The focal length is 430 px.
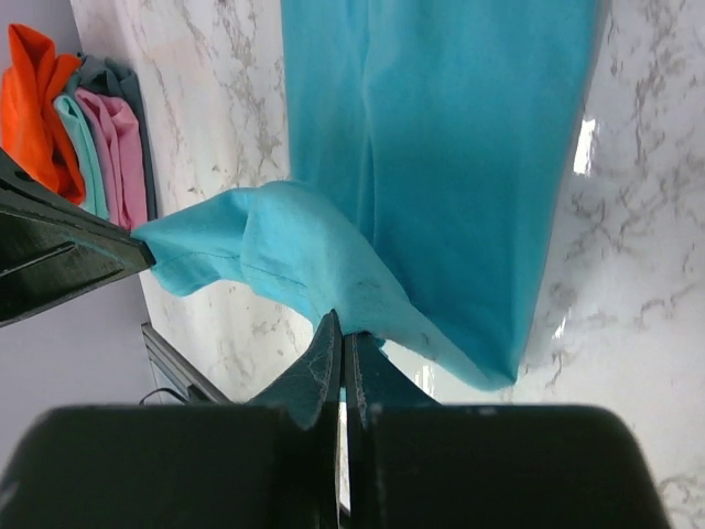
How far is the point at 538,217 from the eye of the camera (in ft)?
0.613

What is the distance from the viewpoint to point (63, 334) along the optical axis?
720mm

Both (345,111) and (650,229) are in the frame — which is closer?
(650,229)

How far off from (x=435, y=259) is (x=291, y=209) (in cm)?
8.6

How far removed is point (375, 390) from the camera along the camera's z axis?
8.3 cm

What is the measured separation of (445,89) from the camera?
19.7cm

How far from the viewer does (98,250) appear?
0.208 metres

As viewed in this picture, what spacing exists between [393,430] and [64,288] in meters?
0.235

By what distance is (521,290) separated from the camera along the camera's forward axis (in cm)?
20.2

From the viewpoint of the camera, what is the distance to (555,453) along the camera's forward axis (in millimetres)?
31

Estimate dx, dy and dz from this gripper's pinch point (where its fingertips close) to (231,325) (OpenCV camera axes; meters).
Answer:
(-0.132, 0.047, 0.335)

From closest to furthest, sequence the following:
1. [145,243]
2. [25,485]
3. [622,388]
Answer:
[25,485] → [622,388] → [145,243]

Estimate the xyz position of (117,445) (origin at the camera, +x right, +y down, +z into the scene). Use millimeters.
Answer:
(-17, 13, 32)

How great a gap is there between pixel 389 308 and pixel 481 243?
0.313 ft

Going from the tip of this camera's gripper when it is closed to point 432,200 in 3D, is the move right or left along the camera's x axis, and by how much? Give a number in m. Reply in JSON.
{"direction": "right", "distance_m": 0.044}

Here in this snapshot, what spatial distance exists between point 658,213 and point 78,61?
1.779 feet

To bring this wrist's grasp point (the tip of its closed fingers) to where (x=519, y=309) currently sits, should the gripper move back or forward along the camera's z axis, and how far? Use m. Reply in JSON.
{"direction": "forward", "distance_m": 0.056}

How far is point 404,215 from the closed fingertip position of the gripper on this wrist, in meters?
0.103

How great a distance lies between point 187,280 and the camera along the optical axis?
0.222m

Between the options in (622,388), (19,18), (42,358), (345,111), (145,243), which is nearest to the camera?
(622,388)

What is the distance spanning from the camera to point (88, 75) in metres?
0.459

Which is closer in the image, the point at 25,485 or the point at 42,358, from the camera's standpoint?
the point at 25,485

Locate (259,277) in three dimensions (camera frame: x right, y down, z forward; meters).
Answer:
(-0.044, 0.006, 0.207)

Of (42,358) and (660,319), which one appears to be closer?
(660,319)

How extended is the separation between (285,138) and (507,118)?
17.2 cm

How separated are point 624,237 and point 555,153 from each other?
0.139 feet

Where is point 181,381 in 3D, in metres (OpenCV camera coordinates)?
(-0.281, 0.193, 0.712)
